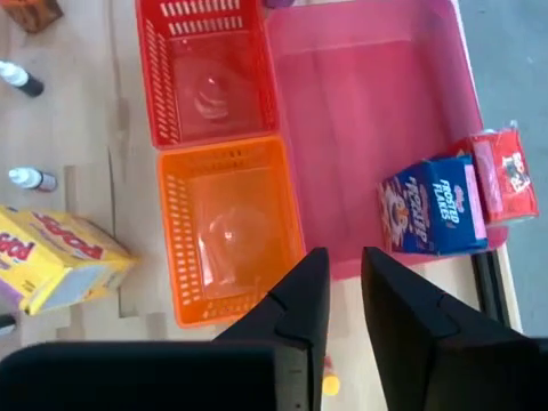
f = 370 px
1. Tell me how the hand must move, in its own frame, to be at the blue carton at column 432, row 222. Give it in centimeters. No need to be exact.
Right: 7 cm; down: 5 cm; forward: 15 cm.
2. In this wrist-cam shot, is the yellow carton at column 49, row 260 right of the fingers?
Nope.
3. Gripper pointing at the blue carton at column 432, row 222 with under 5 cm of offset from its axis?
Nope.
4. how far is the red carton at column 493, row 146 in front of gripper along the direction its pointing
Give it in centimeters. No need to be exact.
18 cm.
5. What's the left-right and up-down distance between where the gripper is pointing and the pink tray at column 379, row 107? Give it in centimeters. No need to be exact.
Right: 6 cm; up: 1 cm.
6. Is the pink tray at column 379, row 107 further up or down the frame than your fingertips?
Up.
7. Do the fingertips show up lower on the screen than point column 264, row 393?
Nope.
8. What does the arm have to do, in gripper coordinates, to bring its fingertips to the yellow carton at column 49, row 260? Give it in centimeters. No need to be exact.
Left: 19 cm; down: 6 cm; forward: 12 cm.
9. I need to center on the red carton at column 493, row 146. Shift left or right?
Right.
